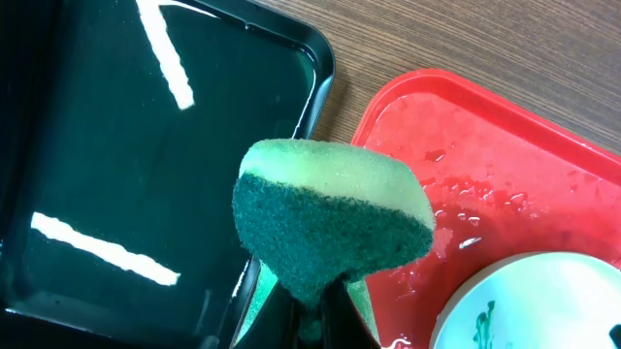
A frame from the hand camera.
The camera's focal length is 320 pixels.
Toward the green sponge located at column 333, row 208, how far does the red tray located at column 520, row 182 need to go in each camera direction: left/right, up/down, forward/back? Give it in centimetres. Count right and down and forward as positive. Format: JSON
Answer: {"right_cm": -16.0, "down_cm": 0.2, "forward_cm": -17.3}
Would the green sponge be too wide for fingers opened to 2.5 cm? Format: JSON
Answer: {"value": true}
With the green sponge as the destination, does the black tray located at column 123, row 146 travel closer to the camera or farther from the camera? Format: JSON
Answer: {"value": "closer"}
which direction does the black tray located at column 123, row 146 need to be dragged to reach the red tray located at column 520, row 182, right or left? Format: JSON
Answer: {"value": "right"}
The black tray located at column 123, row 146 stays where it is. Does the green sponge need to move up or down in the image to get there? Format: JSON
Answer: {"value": "up"}
